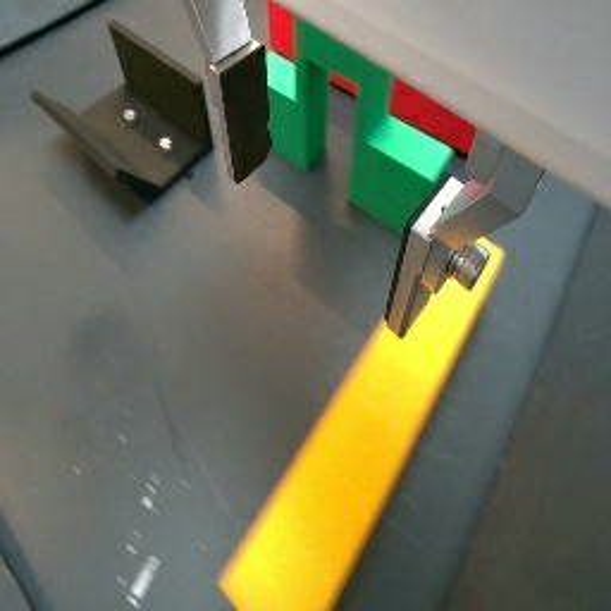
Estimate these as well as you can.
- Work out how far the spot at 63,39 is from the camera's viewpoint. I need it in inches.
- 16.1 inches
- What's the depth of the spot at 406,521 in this frame? I need it in inches.
- 7.4 inches
- I'm trying to tell which is farther from the camera, the spot at 321,151 or the spot at 142,554.
- the spot at 321,151
- Distance, the spot at 559,230 to the spot at 406,521? I need it in inches.
- 8.0 inches
- Say the depth of the spot at 184,273. I need it in inches.
- 10.3 inches
- How much distance separates the camera from the spot at 559,230? I need it in inches.
- 10.7 inches
- What's the range from the camera to the spot at 476,294? I need it in inches.
- 8.0 inches
- Could you tell me how far apart the spot at 184,273 and the spot at 63,39 really are? I need it in inches.
- 12.2 inches
